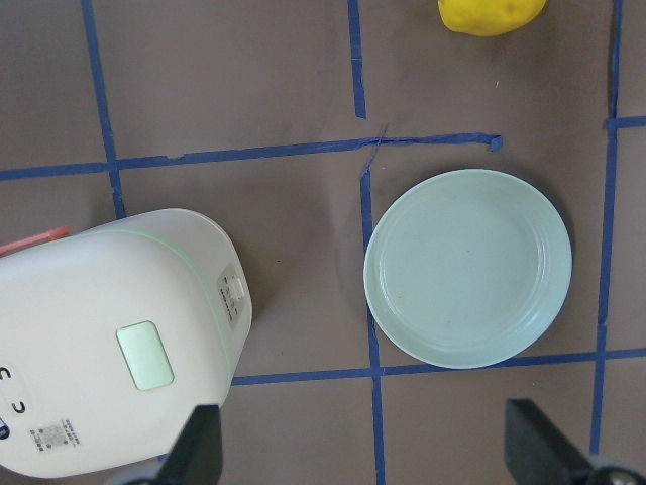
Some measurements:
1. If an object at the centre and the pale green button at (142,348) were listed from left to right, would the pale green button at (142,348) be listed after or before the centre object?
Before.
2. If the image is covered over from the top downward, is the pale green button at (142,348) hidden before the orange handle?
No.
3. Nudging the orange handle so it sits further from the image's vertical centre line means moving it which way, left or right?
Left.
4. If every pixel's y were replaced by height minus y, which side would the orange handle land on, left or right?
Left.
